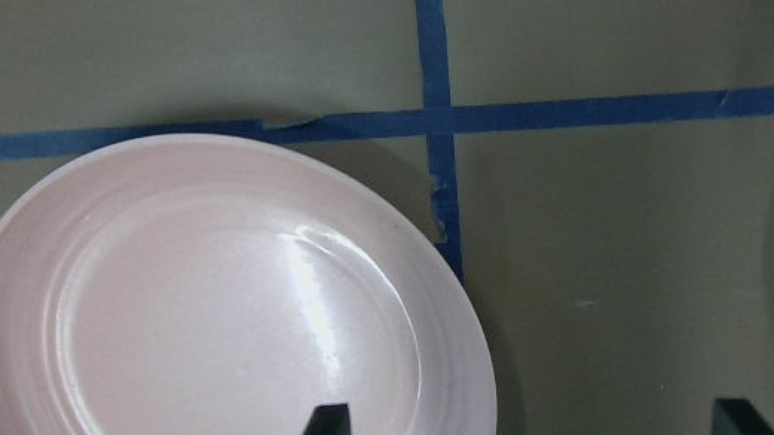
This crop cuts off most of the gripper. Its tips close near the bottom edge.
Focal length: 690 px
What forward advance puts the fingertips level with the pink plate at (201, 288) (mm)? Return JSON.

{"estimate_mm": 106}

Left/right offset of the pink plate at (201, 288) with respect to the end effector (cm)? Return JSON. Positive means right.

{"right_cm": -11.9}

